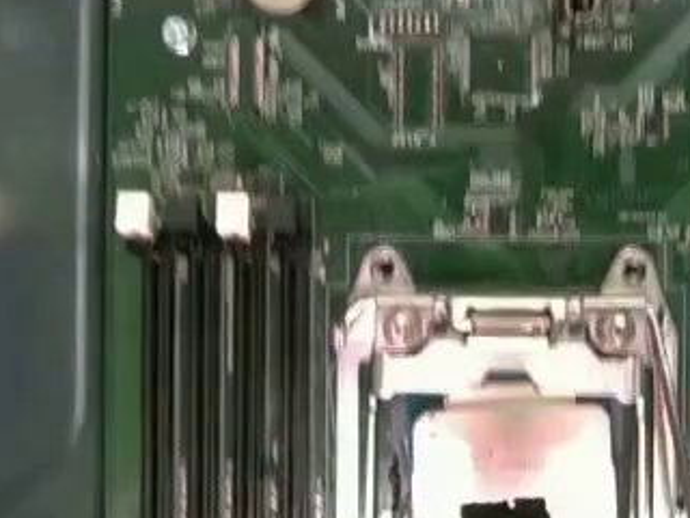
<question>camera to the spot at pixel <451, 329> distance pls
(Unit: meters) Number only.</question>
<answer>0.187</answer>
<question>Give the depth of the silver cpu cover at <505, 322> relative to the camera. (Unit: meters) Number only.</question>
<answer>0.185</answer>
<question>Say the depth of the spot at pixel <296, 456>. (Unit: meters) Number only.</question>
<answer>0.197</answer>
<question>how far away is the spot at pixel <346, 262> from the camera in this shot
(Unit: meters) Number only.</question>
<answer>0.194</answer>
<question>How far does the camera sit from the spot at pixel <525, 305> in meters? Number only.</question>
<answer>0.185</answer>
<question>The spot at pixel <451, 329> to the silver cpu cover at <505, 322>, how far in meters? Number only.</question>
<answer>0.012</answer>
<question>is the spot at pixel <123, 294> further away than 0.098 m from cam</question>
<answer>yep</answer>
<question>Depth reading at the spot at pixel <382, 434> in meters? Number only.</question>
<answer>0.194</answer>
